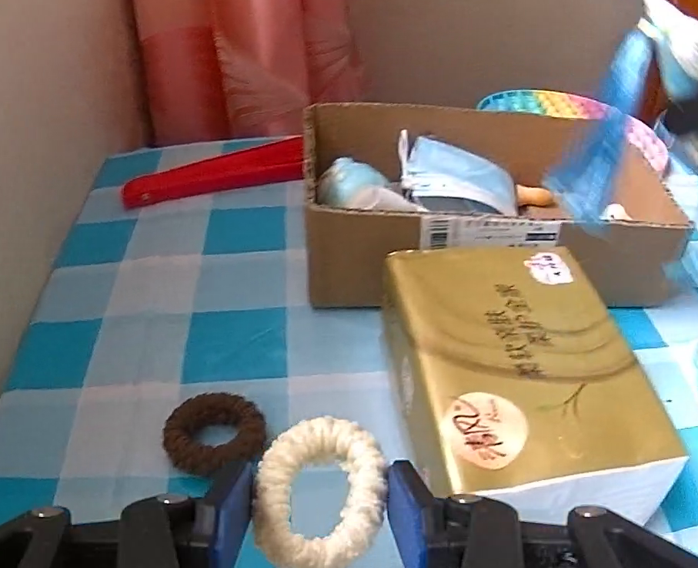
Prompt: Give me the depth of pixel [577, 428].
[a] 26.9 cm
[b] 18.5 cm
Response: b

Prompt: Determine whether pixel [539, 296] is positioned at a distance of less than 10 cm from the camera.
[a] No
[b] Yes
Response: a

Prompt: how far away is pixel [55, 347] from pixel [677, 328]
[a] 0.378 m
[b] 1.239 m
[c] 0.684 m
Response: a

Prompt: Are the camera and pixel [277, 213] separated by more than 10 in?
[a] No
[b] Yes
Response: b

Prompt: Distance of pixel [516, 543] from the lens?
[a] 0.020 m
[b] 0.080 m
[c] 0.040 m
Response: b

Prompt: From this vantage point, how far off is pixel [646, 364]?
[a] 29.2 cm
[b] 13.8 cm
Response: a

